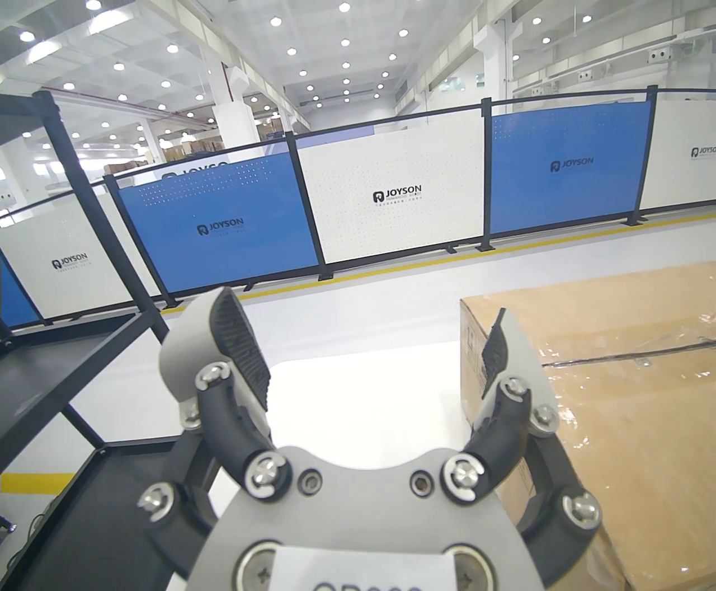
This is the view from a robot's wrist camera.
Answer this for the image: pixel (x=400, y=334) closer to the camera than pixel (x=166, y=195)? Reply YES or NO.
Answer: YES
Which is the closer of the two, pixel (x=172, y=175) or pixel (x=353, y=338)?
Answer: pixel (x=353, y=338)
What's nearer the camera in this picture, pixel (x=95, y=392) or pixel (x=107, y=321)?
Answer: pixel (x=107, y=321)
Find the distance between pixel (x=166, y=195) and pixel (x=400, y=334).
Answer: 6.9 ft
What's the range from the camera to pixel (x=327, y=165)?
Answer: 6.6 ft
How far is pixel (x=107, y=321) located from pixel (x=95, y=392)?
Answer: 5.2 ft
